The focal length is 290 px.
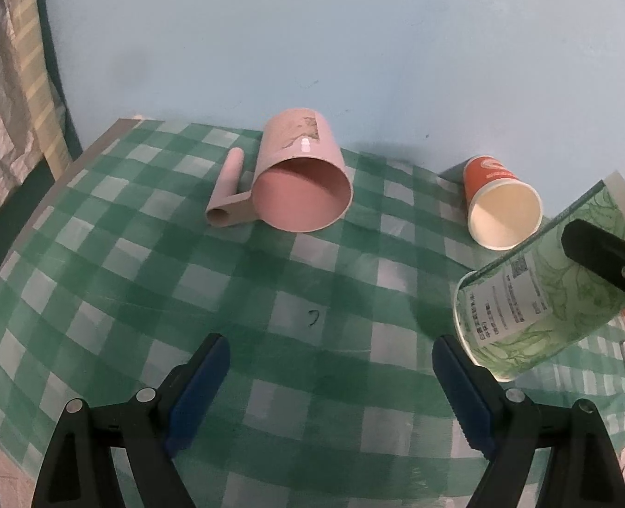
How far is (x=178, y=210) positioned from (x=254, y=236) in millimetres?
73

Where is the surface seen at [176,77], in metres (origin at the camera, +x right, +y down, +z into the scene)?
(-0.169, -0.213, 0.269)

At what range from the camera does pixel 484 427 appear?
0.187ft

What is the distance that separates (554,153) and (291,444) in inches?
17.78

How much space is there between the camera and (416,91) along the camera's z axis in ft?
0.864

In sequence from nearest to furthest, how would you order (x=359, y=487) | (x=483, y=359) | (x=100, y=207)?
(x=359, y=487) → (x=483, y=359) → (x=100, y=207)

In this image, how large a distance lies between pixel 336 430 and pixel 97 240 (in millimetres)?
228

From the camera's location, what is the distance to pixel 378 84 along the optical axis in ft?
0.870

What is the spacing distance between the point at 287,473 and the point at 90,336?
153 mm

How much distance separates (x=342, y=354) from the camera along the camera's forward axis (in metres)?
0.177

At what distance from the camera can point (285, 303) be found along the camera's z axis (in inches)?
7.53

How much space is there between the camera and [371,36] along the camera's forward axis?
222 mm

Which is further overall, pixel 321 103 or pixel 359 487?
pixel 321 103

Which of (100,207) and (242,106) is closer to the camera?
(100,207)

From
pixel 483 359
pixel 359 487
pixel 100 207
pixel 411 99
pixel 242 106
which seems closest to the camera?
pixel 359 487

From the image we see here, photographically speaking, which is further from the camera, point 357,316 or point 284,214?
point 284,214

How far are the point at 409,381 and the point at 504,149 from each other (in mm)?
316

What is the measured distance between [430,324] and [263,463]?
0.155 m

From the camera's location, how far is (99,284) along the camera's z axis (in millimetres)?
167

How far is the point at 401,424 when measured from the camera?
0.152 m

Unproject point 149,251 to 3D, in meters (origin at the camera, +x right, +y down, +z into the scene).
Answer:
(-0.125, -0.002, 0.193)

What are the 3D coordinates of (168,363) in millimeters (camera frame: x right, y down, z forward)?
(-89, 66, 149)

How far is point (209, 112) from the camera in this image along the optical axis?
30.7 centimetres
